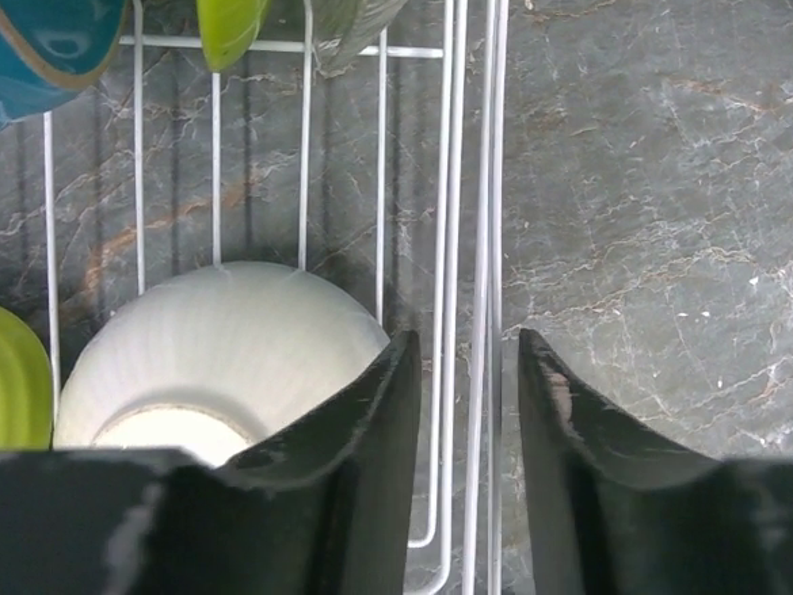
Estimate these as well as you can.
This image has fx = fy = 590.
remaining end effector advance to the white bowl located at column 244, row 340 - 1.3 cm
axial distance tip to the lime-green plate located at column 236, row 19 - 7.3 cm
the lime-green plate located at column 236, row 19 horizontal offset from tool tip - 6.2 cm to the left
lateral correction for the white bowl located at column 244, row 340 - left
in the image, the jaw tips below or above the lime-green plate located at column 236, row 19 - below
